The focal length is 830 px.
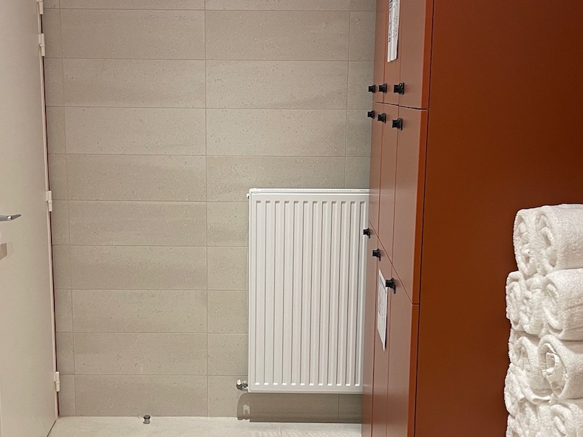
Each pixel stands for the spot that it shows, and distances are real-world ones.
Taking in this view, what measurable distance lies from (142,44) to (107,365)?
4.71 ft

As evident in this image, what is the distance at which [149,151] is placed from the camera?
3.56 metres

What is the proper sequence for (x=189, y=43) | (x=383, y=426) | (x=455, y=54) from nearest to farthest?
(x=455, y=54)
(x=383, y=426)
(x=189, y=43)

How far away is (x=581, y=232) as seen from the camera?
5.80ft

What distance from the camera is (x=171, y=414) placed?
3.78 metres

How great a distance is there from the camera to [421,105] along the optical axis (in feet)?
6.65

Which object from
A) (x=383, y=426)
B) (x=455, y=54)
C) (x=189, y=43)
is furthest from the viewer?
(x=189, y=43)

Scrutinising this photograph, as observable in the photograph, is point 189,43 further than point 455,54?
Yes

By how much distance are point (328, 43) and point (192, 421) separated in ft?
5.86

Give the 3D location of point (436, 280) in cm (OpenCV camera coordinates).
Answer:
(36, 16, 207)

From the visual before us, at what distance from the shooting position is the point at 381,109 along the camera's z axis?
298cm

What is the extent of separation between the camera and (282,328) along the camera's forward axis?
3589mm

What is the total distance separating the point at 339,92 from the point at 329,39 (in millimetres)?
222

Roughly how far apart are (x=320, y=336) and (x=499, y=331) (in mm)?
1571

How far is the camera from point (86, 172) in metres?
3.56

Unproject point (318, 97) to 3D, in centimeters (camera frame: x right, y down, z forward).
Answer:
(11, -51, 354)

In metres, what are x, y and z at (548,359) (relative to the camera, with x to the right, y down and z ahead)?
(0.56, 0.31, 1.82)

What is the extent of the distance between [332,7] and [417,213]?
1.68 m

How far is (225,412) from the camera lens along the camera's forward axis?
12.4ft

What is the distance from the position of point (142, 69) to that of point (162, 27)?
0.19 m

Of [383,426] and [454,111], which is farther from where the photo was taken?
[383,426]

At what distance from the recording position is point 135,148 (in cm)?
356

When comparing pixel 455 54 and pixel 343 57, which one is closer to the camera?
pixel 455 54
